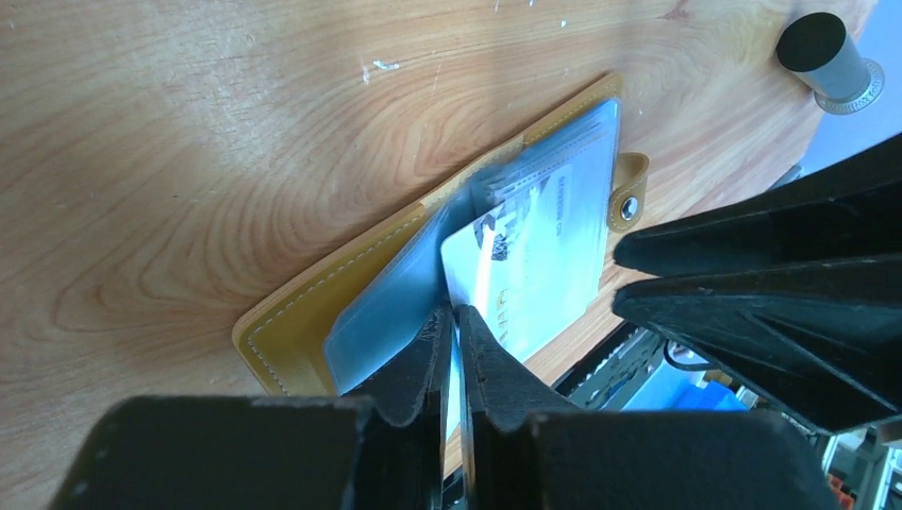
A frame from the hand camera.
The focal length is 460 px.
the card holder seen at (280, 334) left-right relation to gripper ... left
